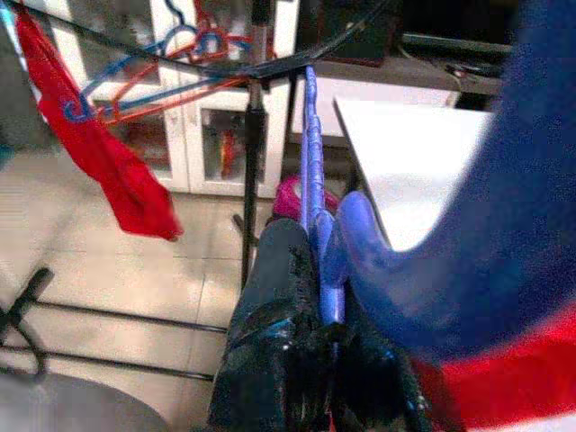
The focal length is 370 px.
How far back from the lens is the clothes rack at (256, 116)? About 23.4 inches.
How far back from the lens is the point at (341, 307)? About 2.8 inches.
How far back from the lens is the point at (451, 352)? About 2.7 inches.
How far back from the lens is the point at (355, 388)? About 2.6 inches.
